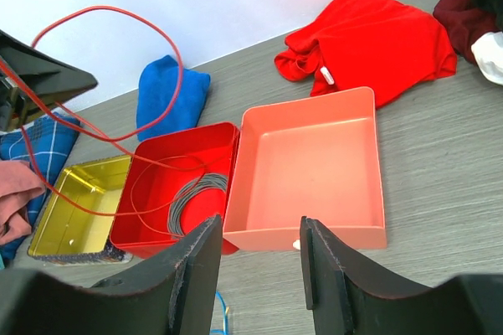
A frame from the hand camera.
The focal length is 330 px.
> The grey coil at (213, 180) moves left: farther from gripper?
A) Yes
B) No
A)
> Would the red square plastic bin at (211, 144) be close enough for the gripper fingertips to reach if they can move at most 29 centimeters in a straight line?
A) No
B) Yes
A)
